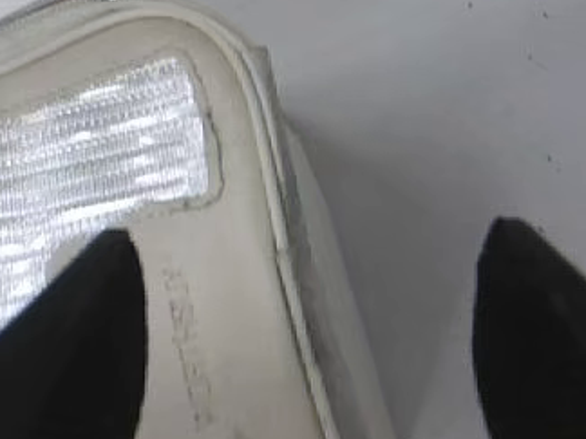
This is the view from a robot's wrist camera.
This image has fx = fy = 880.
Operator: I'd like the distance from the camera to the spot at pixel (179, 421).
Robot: Relative to the camera, the spot at pixel (179, 421) sits at a depth of 21.8 centimeters.
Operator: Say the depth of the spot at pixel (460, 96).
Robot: The spot at pixel (460, 96) sits 36.3 centimeters from the camera.
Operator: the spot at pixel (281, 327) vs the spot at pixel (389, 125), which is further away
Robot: Of the spot at pixel (281, 327) and the spot at pixel (389, 125), the one sitting further away is the spot at pixel (389, 125).
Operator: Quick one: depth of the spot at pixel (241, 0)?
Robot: The spot at pixel (241, 0) sits 38.2 centimeters from the camera.
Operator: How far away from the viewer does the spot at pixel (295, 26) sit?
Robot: The spot at pixel (295, 26) sits 37.7 centimeters from the camera.
